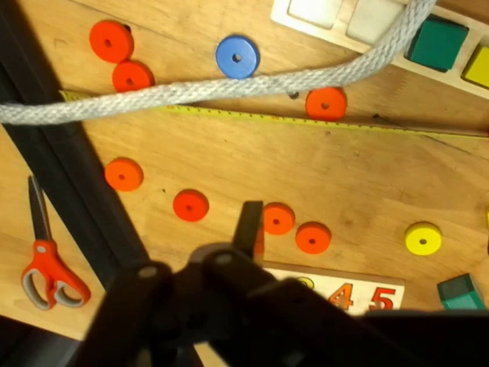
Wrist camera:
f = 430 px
1. how wide is the green square, more than 0.08 m?
no
